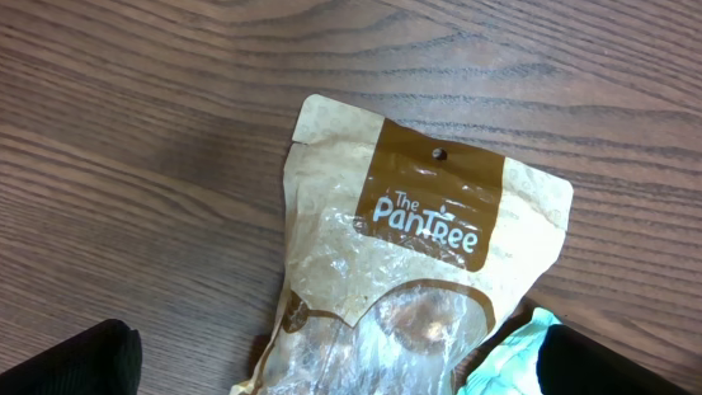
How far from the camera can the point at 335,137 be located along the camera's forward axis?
21.7cm

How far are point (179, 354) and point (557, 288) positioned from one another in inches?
9.13

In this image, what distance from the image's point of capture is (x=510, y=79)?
0.736 feet

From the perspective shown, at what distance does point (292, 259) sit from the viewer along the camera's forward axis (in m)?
0.211

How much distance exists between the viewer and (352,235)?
0.208 m

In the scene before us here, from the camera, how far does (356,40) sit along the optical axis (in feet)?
0.714

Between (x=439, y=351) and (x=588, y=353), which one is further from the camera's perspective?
(x=439, y=351)

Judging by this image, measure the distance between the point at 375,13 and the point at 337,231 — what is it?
4.53 inches

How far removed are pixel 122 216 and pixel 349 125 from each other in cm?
14.0

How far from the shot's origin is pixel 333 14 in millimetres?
215

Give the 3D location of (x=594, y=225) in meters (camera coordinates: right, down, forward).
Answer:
(0.139, 0.016, 0.241)

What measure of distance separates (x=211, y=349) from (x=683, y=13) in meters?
0.322

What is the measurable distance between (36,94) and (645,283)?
36.4cm

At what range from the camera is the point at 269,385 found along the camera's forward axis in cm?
22.1

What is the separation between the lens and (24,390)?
0.203 ft

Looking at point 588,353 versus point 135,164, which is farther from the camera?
point 135,164

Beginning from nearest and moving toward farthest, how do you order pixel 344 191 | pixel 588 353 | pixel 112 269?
pixel 588 353
pixel 344 191
pixel 112 269

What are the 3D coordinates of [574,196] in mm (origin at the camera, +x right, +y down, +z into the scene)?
(126, -1, 237)

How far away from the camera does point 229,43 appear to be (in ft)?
0.706

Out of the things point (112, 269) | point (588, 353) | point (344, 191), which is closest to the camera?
point (588, 353)

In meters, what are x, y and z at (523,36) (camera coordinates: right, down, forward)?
(0.091, -0.085, 0.221)

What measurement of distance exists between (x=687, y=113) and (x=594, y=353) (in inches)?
8.57
